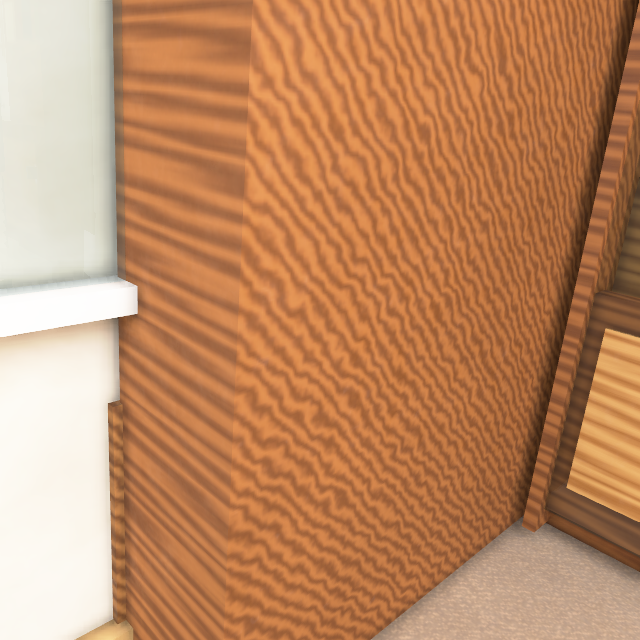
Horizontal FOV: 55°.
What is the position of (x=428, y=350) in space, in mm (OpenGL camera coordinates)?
(223, -63, -1250)

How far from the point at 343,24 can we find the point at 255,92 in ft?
0.596

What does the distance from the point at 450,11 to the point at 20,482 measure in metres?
1.095

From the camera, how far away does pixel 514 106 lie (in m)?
1.222

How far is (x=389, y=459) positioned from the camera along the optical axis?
4.139 feet

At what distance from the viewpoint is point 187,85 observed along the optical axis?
85.2 cm

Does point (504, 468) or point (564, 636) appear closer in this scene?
point (564, 636)

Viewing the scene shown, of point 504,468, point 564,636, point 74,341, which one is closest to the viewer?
point 74,341

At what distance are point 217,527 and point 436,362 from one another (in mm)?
566

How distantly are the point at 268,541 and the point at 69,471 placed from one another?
0.407 metres

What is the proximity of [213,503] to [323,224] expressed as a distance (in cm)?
48.2

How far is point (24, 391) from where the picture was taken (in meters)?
1.041

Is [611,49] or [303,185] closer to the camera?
[303,185]

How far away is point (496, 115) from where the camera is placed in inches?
46.63

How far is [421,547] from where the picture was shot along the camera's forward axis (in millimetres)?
1487

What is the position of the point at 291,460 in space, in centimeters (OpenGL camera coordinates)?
(-4.8, -23.8, -103.2)

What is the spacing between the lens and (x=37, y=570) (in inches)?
45.56

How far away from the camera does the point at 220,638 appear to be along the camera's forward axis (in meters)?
1.044

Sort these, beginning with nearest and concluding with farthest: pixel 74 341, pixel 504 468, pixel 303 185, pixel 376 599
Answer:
pixel 303 185
pixel 74 341
pixel 376 599
pixel 504 468

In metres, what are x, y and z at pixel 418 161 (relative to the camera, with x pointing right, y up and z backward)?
(0.170, 0.274, -1.050)

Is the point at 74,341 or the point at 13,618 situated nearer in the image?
the point at 74,341

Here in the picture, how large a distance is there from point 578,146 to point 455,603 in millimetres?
1189

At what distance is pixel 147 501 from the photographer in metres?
1.157
